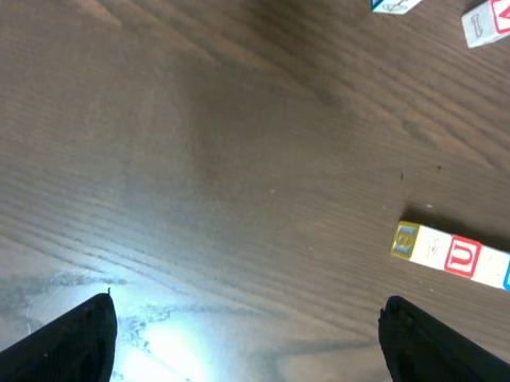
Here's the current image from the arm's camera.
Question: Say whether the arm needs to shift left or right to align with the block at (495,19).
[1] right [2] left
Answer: 1

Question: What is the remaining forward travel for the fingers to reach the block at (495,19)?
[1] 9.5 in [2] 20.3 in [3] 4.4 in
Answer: 1

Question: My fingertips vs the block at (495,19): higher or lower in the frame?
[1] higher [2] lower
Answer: 2

